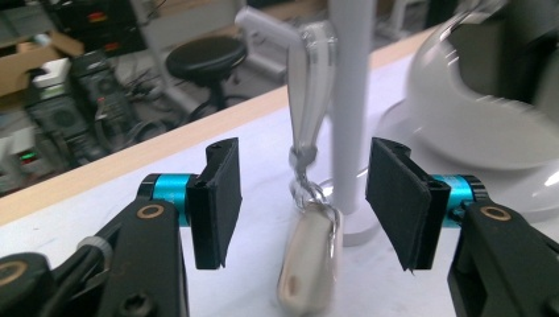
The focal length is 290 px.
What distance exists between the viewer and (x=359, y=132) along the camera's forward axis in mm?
169

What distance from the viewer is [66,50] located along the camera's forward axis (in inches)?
72.97

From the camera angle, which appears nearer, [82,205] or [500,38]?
[500,38]

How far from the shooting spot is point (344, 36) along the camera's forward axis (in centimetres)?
13.0

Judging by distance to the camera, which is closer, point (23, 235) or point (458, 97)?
point (458, 97)

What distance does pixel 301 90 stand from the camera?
0.147 m

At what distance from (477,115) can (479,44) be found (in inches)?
2.66

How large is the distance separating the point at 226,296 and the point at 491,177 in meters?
0.225

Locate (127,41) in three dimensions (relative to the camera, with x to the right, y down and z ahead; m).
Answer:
(-1.077, -0.825, 2.007)

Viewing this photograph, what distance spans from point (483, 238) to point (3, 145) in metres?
1.872

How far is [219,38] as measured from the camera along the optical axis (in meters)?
1.169

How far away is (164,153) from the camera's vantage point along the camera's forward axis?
0.322 m

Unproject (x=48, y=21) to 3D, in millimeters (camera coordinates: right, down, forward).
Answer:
(-1615, -952, 1981)

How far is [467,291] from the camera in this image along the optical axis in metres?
0.072

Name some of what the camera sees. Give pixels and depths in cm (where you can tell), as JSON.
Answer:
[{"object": "beige key fob", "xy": [306, 264], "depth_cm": 17.1}, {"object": "white post", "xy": [346, 99], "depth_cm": 15.1}, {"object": "clear strap", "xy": [310, 86]}]

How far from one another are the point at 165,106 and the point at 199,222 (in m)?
1.705

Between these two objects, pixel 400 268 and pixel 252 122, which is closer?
pixel 400 268

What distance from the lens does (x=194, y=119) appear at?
1280 millimetres
